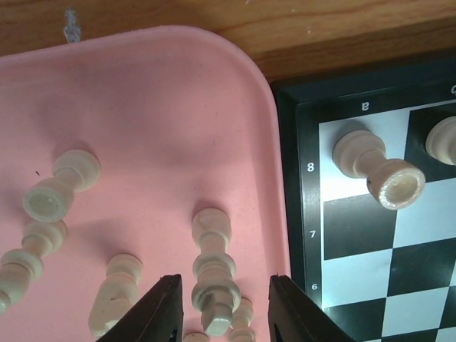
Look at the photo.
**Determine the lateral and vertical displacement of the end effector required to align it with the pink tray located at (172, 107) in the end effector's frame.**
left: 21 mm, up: 50 mm

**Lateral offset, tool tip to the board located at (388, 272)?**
right: 77 mm

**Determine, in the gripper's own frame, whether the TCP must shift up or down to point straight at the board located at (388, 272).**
down

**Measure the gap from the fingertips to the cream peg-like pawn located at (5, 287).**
74 mm

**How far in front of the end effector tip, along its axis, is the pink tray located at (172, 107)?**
43 mm

